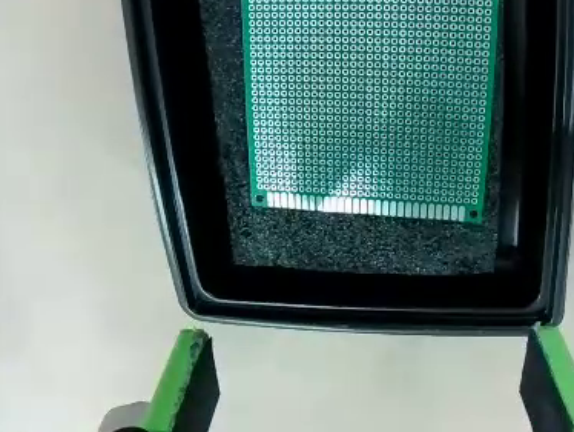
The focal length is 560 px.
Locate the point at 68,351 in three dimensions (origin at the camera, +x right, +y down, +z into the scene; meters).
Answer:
(-0.124, 0.076, 0.290)

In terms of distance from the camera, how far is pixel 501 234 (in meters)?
0.183

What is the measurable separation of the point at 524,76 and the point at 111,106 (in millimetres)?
156

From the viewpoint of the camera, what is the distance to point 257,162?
193 mm

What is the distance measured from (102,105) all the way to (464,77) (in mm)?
141

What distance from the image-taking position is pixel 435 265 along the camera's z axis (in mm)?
194

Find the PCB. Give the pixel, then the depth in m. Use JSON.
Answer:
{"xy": [370, 28], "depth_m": 0.164}

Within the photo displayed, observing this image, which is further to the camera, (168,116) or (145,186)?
(145,186)

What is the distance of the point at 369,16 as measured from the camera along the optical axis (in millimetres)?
163

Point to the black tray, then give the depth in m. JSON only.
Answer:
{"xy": [149, 112], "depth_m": 0.176}

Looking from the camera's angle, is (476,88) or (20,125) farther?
(20,125)

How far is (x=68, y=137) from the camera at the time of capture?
22.5 cm

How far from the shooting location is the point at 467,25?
0.511 feet

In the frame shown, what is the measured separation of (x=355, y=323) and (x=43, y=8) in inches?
6.88

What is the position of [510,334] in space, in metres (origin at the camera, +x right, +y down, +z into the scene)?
(0.077, 0.042, 0.179)

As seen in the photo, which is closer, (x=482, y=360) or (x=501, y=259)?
(x=501, y=259)

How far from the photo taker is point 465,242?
187 mm

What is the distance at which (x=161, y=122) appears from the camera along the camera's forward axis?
17.9 centimetres

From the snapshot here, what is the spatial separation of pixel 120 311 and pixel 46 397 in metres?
0.114
